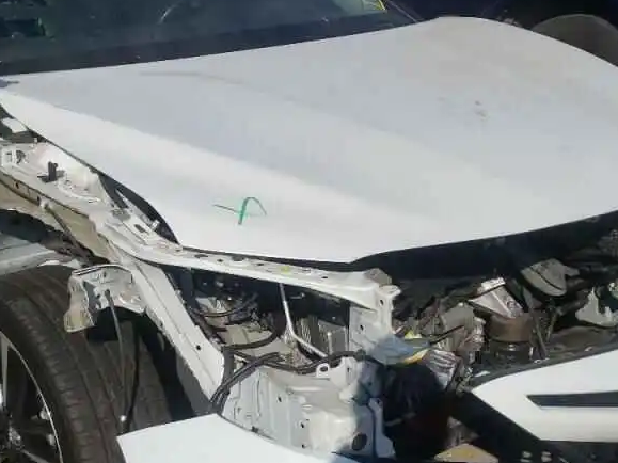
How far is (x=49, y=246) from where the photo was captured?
2.97 m

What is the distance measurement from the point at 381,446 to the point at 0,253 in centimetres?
147

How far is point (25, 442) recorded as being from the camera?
281 centimetres

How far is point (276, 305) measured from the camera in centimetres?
252

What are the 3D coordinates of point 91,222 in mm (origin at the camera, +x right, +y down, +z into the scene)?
(-476, -20, 2446)

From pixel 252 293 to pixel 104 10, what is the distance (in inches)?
46.9

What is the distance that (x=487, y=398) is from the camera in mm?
2127

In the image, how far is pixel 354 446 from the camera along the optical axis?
6.95 feet

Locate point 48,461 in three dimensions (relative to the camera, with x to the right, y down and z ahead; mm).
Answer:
(-644, 568, 2719)

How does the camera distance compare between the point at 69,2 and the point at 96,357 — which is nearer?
the point at 96,357

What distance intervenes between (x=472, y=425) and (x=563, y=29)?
4.31 meters

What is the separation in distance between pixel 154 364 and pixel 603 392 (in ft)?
3.46

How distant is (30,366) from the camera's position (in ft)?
8.72

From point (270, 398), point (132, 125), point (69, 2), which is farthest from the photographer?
point (69, 2)

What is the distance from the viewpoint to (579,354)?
88.7 inches

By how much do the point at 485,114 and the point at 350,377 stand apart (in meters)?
0.85

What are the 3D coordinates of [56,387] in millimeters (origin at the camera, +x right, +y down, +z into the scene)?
(-592, 365, 2585)

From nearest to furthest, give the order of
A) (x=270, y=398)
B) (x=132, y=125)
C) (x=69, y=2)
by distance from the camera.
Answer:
(x=270, y=398) < (x=132, y=125) < (x=69, y=2)

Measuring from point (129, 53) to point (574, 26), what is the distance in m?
3.54

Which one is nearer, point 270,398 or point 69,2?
point 270,398

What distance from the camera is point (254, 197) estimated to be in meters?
2.32

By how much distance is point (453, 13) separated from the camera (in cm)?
649
